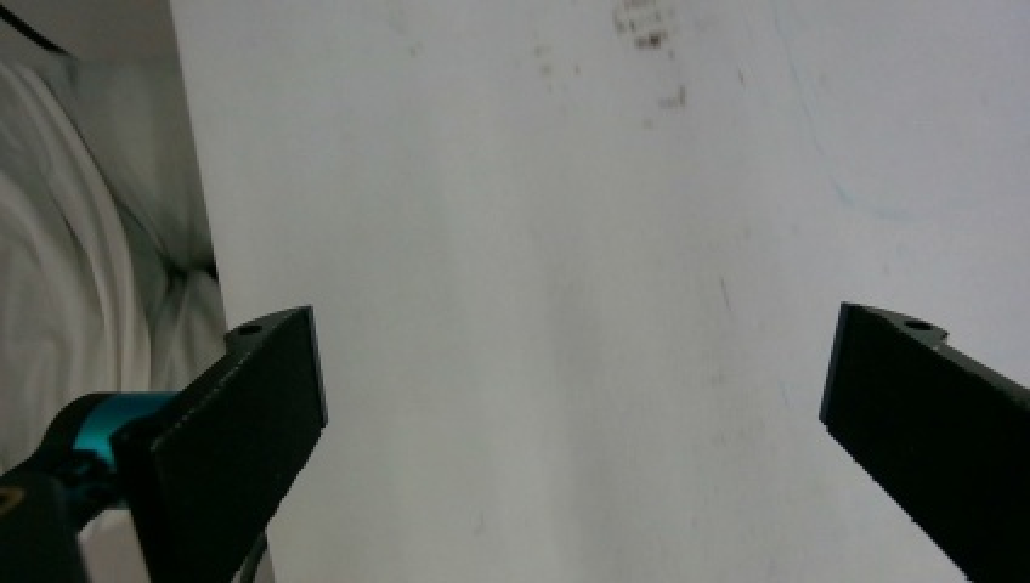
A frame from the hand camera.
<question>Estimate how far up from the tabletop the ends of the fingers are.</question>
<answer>~14.0 centimetres</answer>
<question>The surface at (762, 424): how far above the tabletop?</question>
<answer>~0.0 centimetres</answer>
